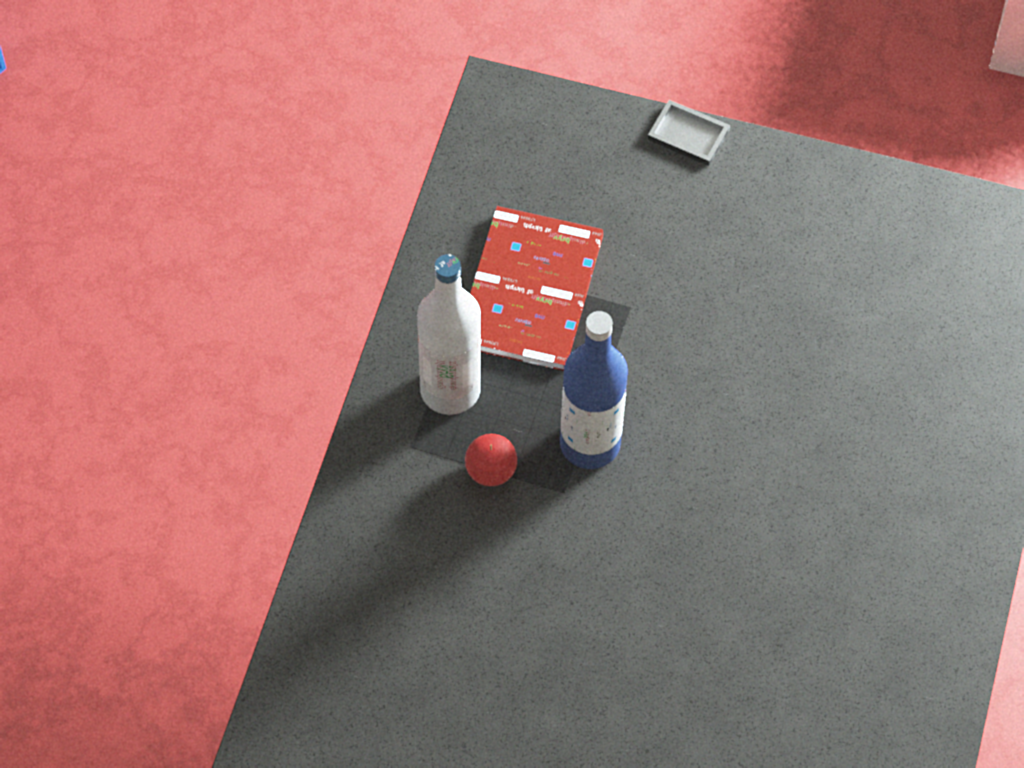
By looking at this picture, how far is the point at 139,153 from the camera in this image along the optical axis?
169.68 inches

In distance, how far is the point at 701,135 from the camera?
3591 millimetres

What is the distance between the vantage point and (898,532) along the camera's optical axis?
3.316m

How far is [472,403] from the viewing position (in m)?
3.389

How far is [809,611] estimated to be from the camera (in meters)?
3.264

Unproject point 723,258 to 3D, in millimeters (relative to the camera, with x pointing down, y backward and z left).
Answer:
(-164, -3503, -276)

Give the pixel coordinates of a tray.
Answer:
(688, 132)

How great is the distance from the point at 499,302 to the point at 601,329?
0.368 m

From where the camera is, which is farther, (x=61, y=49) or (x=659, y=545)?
(x=61, y=49)

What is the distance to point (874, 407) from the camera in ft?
11.152

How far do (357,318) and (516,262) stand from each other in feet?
2.413

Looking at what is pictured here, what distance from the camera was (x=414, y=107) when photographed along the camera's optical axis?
14.297 ft

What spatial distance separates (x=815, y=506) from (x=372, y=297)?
1080 millimetres

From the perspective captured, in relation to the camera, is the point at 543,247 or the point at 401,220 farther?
the point at 401,220

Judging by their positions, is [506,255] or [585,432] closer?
[585,432]

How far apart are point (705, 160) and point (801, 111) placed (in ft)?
2.752

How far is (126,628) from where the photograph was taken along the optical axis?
391.4 centimetres

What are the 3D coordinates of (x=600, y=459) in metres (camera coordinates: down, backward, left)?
(0.094, -3.333, -0.110)
